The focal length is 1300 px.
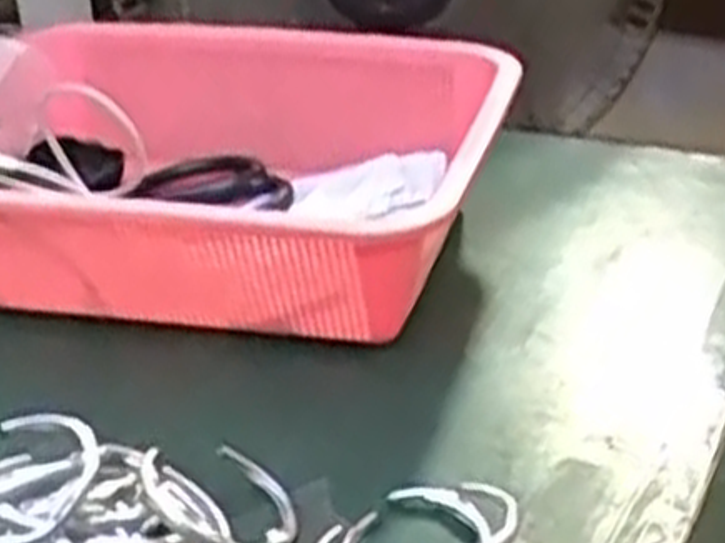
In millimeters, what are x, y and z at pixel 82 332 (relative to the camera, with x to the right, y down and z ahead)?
(-128, 28, 607)

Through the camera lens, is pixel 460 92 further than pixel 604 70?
No

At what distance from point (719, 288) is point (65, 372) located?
0.307m

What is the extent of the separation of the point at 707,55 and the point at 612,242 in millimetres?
1265

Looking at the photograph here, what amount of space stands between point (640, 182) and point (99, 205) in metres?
0.302

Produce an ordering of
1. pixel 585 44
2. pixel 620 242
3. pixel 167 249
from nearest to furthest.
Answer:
1. pixel 167 249
2. pixel 620 242
3. pixel 585 44

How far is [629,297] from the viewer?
2.041 feet

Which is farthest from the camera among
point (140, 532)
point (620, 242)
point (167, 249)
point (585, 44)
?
point (585, 44)

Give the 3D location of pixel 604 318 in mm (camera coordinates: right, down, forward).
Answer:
(114, 22, 605)

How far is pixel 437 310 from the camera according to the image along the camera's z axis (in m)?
0.621

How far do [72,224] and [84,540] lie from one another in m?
0.183

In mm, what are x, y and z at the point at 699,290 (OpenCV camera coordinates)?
(162, 9, 616)

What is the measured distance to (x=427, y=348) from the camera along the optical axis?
596 mm

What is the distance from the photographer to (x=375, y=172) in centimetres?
69.9

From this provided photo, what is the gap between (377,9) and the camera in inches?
32.01

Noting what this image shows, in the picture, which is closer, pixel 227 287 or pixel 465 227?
pixel 227 287

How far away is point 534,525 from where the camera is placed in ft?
1.565

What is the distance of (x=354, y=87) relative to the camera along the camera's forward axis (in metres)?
0.703

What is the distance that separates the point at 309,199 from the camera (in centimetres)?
69.9

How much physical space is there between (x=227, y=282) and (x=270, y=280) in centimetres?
2.1

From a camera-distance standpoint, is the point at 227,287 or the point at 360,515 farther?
the point at 227,287

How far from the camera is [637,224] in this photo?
0.672 m

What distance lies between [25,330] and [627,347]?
0.278m
